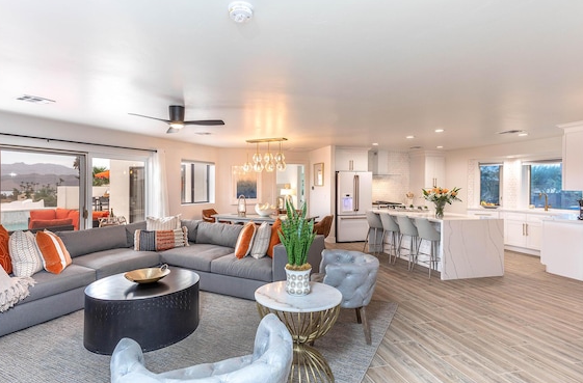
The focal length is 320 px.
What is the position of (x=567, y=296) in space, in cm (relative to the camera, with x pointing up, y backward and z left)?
(-140, -440, -369)

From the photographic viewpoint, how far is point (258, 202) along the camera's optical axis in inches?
358

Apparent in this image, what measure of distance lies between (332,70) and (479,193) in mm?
7310

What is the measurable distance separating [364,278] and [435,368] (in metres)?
0.87

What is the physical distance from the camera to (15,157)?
4.89 meters

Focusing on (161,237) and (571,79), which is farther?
(161,237)

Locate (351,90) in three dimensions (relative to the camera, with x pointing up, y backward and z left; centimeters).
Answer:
(110, -353, -65)

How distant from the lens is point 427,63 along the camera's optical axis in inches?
109

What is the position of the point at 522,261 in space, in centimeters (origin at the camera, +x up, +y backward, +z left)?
(-138, -653, -457)

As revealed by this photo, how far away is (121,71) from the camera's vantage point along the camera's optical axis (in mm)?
2939

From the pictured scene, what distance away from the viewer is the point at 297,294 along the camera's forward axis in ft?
7.86

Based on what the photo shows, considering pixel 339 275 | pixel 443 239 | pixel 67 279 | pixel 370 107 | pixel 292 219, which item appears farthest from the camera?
pixel 443 239

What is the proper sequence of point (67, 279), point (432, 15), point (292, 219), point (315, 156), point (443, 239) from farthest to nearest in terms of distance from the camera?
point (315, 156) → point (443, 239) → point (67, 279) → point (292, 219) → point (432, 15)

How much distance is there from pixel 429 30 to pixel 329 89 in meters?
1.41

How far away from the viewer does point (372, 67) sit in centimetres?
286

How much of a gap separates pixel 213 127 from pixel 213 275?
8.80ft

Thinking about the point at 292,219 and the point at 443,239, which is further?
the point at 443,239

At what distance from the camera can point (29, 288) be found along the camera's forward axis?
3185mm

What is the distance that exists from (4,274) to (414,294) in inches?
183

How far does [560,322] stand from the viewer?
3544mm

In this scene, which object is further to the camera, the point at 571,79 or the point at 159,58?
the point at 571,79

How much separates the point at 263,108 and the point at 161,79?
4.76ft

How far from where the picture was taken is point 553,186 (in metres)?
7.30
